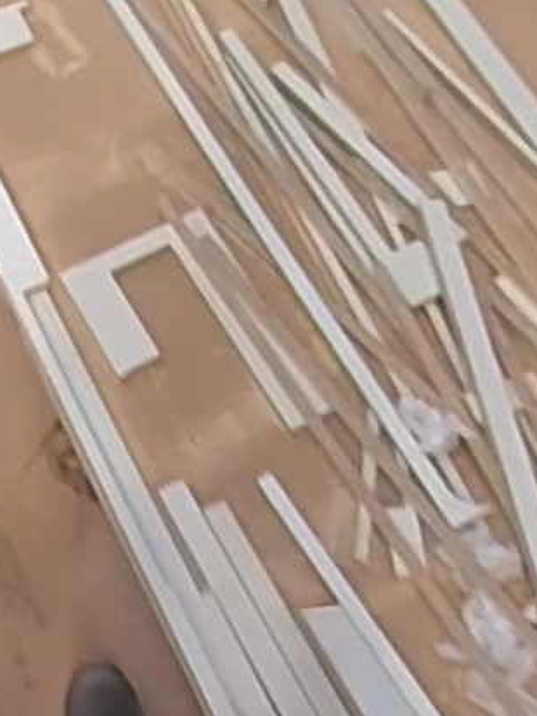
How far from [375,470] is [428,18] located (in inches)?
31.74

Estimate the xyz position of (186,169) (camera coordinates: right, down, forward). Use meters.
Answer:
(-0.128, -0.292, 1.615)

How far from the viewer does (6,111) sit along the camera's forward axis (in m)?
1.609

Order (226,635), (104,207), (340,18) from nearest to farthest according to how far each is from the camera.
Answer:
1. (226,635)
2. (104,207)
3. (340,18)

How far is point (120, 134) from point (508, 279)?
2.061 ft

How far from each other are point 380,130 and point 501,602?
743 mm

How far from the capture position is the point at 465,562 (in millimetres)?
1394

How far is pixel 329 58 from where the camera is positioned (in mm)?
1722

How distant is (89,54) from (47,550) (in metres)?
0.800

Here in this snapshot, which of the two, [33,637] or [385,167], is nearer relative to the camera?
[33,637]

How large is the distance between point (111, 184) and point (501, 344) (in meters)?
0.619

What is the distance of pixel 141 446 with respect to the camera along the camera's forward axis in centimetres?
142.0

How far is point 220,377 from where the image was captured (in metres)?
1.491

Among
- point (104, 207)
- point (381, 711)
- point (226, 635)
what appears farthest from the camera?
point (104, 207)

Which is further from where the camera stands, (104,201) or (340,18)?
(340,18)

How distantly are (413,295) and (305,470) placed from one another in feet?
1.023

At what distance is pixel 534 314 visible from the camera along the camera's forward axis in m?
1.542

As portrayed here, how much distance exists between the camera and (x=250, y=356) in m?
1.511

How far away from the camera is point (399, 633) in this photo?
4.454 ft

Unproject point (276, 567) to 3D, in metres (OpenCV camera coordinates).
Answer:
(0.009, 0.276, 1.376)

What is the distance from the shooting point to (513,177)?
1.655 meters

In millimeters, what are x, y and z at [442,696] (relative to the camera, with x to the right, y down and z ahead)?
(215, 422, 1329)

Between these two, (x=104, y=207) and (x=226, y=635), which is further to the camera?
(x=104, y=207)
